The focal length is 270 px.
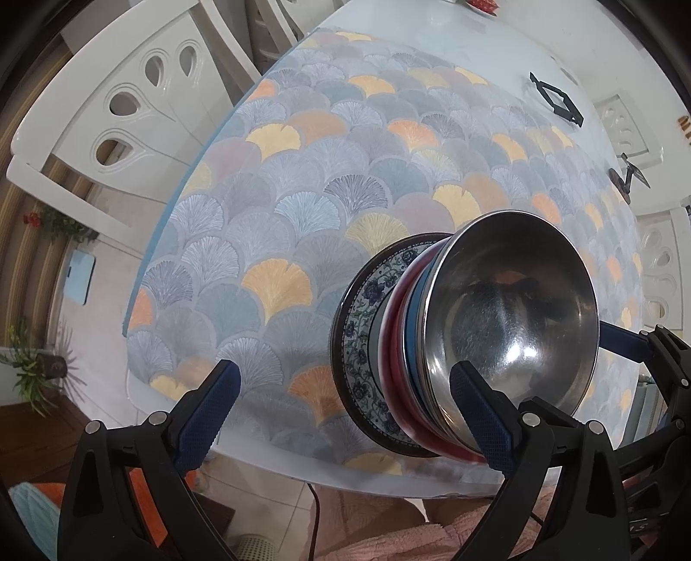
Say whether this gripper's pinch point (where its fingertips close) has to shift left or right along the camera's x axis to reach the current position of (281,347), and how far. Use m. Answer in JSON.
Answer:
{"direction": "left", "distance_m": 0.046}

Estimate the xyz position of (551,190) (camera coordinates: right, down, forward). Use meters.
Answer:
(0.279, -0.129, 0.255)

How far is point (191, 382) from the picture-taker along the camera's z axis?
7.31 inches

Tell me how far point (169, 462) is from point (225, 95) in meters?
0.47

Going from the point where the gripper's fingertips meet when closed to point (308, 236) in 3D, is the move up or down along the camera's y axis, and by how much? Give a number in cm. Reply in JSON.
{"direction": "up", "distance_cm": 7.6}

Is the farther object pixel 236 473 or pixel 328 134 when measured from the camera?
pixel 236 473

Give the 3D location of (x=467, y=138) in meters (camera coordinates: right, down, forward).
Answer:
(0.146, -0.174, 0.250)

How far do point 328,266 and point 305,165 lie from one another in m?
0.10

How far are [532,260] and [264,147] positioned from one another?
24.1 centimetres

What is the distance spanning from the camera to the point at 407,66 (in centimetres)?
26.7

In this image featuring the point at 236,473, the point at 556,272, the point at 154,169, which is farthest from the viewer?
the point at 236,473

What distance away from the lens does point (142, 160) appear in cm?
23.9

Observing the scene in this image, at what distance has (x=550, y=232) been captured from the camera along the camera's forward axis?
0.357 feet

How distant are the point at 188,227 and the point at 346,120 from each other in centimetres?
18.8

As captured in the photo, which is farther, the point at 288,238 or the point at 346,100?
the point at 346,100

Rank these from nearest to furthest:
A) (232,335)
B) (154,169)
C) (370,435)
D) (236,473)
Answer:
1. (370,435)
2. (232,335)
3. (154,169)
4. (236,473)

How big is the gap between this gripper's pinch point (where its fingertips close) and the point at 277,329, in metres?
0.08

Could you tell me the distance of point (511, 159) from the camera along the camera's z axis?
0.26 m

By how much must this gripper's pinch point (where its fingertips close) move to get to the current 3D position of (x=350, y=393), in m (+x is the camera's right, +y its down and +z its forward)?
(0.005, 0.038, 0.042)

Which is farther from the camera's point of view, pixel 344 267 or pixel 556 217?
pixel 556 217

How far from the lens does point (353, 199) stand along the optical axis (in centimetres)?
22.1

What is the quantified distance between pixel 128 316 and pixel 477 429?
26.4cm

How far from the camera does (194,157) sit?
0.32 meters

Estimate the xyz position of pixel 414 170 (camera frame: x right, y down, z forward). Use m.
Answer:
(0.070, -0.113, 0.233)

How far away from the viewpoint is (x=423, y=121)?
0.812ft

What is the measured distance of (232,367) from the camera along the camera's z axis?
10.5 centimetres

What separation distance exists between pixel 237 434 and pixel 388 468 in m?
0.13
